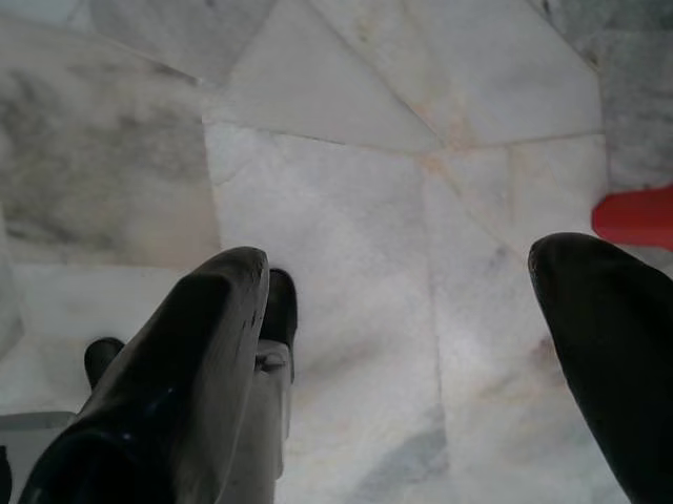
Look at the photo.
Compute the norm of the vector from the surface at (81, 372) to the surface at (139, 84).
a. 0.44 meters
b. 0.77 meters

a

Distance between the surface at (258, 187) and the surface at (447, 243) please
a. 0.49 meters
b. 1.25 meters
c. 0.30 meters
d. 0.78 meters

c

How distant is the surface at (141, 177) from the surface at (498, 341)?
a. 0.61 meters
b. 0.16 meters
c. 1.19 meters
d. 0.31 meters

a

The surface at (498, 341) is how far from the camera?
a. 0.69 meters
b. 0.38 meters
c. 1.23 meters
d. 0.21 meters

a

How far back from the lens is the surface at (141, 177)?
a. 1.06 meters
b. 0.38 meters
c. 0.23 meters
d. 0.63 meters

d

